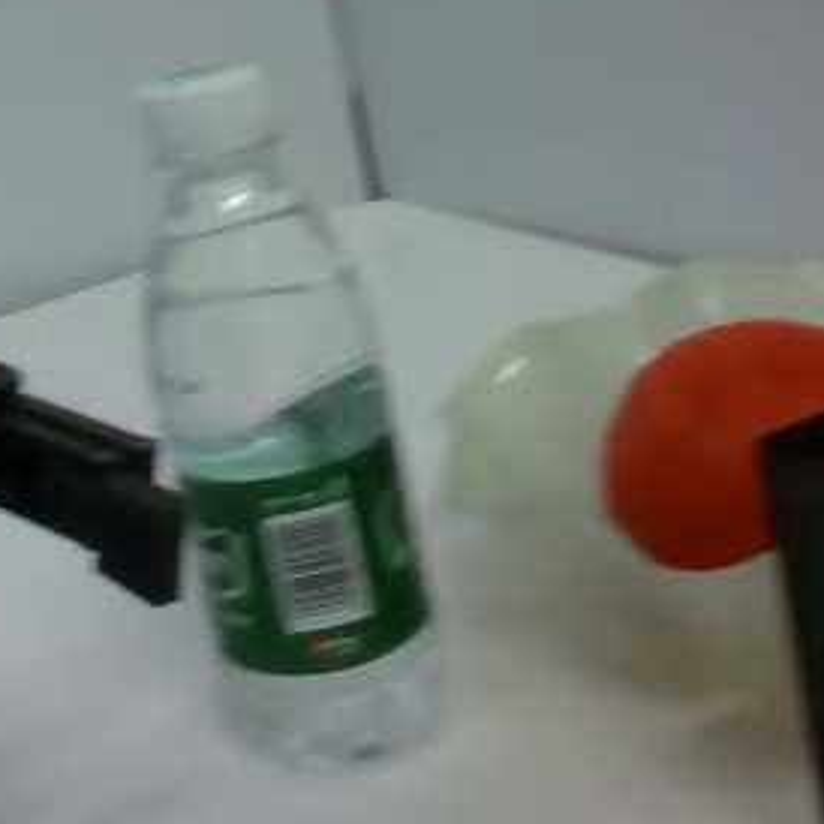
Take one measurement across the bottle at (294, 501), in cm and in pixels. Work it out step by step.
Actual size ≈ 17.9 cm
Opposite edges: (198, 70), (354, 765)
Size in the image = √((354 - 198)² + (765 - 70)²) = 712 px
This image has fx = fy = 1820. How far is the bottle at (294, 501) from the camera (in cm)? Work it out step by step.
Distance = focal length · actual size / size in the image = 1820 · 17.9 / 712 = 45.8 cm
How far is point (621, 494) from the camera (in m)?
0.484
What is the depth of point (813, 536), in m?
0.329
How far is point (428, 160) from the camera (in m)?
0.954
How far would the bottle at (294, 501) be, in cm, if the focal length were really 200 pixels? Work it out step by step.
Distance = focal length · actual size / size in the image = 200 · 17.9 / 712 = 5.0 cm
